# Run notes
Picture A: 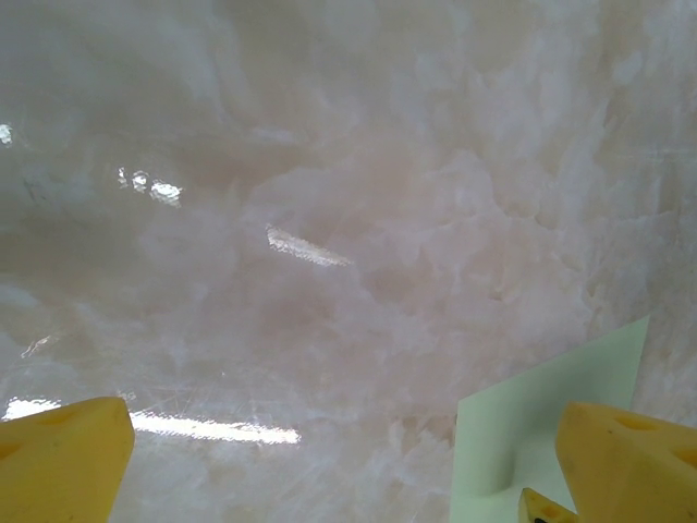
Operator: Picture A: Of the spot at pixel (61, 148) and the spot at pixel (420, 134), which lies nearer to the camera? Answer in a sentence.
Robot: The nearer one is the spot at pixel (61, 148).
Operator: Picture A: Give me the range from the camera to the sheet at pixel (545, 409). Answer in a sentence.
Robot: That's 27.0 cm.
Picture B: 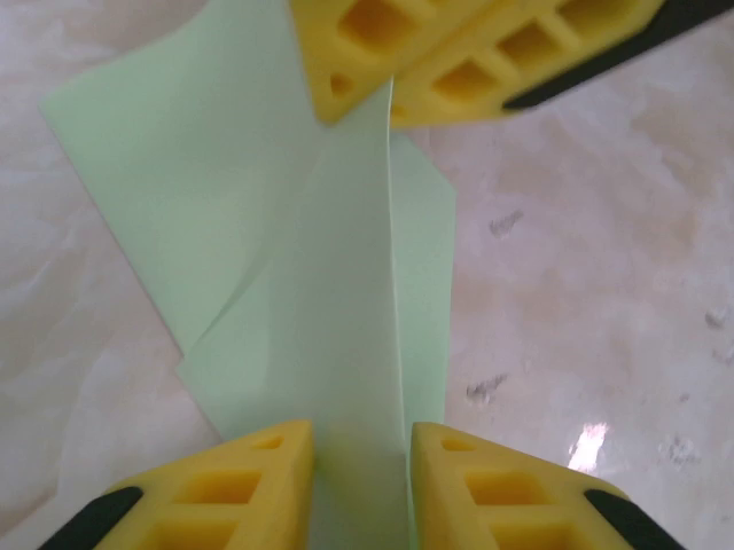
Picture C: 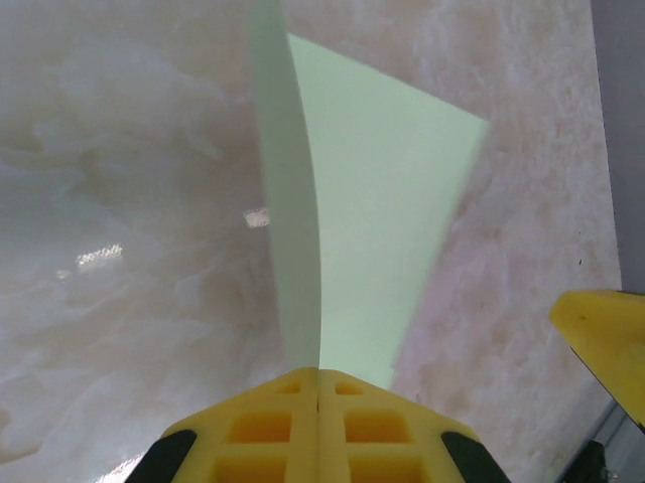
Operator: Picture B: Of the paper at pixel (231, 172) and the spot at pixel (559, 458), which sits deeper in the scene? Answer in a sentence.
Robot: The paper at pixel (231, 172) is farther.
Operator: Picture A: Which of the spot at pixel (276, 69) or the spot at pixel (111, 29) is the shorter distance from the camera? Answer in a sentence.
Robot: Pretty sure it's the spot at pixel (111, 29).
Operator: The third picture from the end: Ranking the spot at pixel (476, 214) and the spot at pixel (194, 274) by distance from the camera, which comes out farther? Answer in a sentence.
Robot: The spot at pixel (476, 214) is the more distant one.
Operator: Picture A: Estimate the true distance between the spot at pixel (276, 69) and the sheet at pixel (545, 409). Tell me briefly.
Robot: Just about 25.4 cm.
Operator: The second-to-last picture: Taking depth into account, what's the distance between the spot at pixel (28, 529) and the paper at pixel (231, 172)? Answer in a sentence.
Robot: I get 10.0 cm.
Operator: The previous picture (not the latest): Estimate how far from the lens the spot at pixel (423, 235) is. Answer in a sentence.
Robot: It's about 13.7 cm away.
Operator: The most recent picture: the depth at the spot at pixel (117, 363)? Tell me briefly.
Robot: Approximately 15.9 cm.
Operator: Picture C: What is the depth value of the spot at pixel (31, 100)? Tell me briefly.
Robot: 14.2 cm or so.
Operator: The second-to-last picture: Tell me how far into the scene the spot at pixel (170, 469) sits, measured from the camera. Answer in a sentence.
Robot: Its depth is about 7.0 cm.
